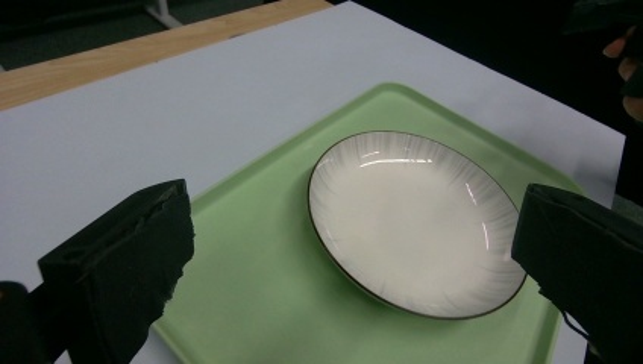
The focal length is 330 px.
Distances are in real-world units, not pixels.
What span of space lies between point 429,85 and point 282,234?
0.332 metres

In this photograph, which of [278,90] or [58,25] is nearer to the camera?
[278,90]

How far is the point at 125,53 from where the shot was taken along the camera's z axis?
0.426 meters

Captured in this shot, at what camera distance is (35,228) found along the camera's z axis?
0.233 meters

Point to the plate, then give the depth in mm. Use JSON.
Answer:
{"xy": [413, 220], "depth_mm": 290}

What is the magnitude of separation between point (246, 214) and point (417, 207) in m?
0.153

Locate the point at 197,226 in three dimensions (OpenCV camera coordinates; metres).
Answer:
(-0.096, 0.034, 0.254)

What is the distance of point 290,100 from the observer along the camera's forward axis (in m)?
0.387

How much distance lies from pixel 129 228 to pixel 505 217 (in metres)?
0.299

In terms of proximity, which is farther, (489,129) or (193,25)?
(193,25)

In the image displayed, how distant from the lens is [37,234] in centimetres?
23.1

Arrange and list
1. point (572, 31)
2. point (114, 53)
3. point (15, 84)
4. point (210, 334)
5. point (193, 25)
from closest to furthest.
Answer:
point (210, 334), point (572, 31), point (15, 84), point (114, 53), point (193, 25)

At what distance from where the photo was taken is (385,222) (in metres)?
0.283

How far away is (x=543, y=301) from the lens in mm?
265

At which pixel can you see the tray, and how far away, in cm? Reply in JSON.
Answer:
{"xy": [258, 251], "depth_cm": 25.0}

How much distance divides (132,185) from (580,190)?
0.444m

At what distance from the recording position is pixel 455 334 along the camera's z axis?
0.234 metres

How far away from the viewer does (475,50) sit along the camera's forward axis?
2.477ft

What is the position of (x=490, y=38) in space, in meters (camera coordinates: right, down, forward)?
(0.372, -0.317, 0.721)
